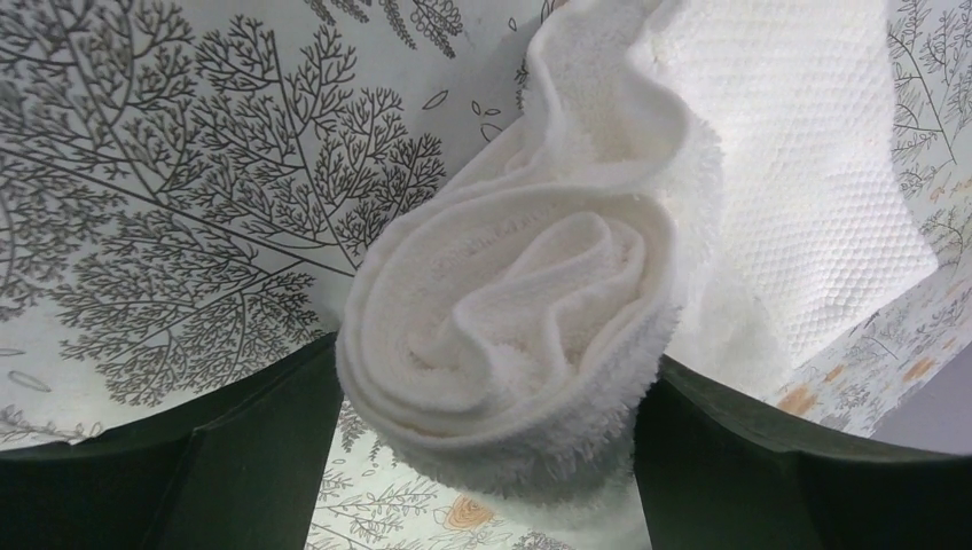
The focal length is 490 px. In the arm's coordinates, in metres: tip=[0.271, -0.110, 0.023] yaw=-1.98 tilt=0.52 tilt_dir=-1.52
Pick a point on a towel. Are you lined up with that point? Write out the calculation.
Towel: at (676, 218)
Where the gripper would land: (479, 344)
Error right in the picture ~ 0.032 m
Error up in the picture ~ 0.052 m
Picture right, in the arm's axes = (cos(yaw), sin(yaw)) = (cos(-1.98), sin(-1.98)) = (-0.398, -0.917)
Picture up, in the arm's axes = (-sin(yaw), cos(yaw)) = (0.917, -0.398)
Move = error right * picture right + error up * picture up = 0.032 * (-0.398, -0.917) + 0.052 * (0.917, -0.398) = (0.035, -0.050) m
Goal = tip + move = (0.271, -0.110) + (0.035, -0.050) = (0.306, -0.160) m
Length of the move = sqrt(0.035**2 + (-0.050)**2) = 0.061 m
Lined up (within 0.02 m)? 0.061 >= 0.02, so no
